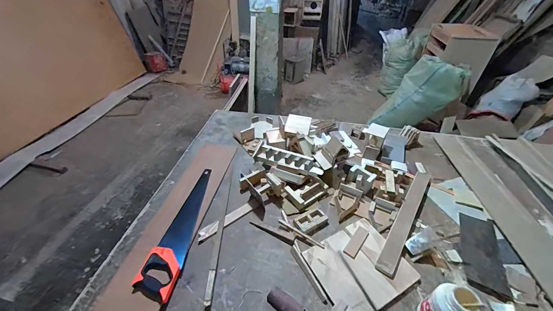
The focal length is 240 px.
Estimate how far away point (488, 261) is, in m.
0.788
